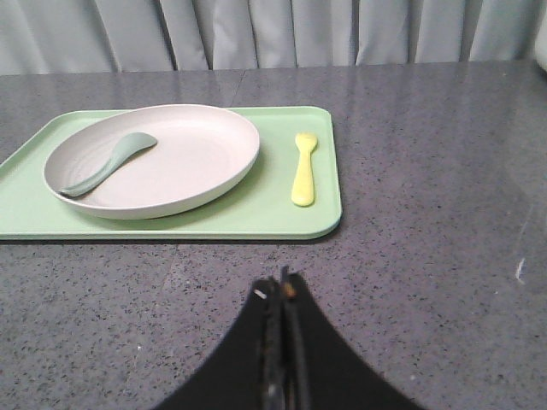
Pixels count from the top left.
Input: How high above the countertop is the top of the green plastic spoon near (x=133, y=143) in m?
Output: About 0.021 m
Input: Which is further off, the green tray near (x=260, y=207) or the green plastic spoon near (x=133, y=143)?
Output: The green plastic spoon
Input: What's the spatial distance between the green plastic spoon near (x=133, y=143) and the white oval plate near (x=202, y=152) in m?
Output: About 0.080 m
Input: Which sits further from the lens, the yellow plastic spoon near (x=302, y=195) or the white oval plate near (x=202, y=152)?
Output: The white oval plate
